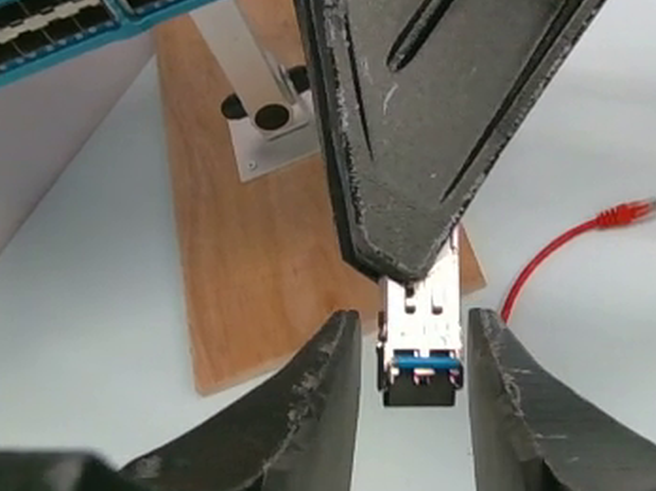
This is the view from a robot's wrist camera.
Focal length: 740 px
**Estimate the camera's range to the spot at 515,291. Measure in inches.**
20 in

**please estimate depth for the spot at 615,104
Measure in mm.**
564 mm

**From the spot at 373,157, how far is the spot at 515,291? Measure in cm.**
41 cm

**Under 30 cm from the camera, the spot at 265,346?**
No

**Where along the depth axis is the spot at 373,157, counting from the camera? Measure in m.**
0.12 m

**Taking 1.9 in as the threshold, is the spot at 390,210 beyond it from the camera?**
Yes

